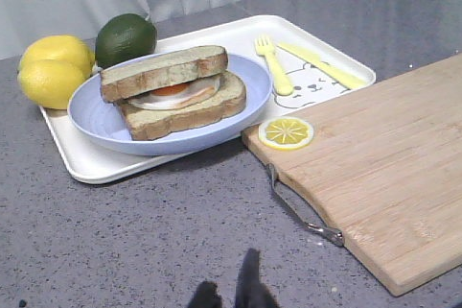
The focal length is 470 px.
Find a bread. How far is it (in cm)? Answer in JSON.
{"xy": [165, 68], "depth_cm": 47.3}
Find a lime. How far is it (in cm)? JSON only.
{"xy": [125, 38], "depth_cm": 59.0}
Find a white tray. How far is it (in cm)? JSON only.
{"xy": [93, 164], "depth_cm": 48.2}
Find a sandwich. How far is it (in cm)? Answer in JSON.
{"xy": [180, 98], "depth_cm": 49.6}
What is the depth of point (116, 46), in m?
0.590
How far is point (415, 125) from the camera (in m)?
0.482
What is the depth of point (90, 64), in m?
0.589
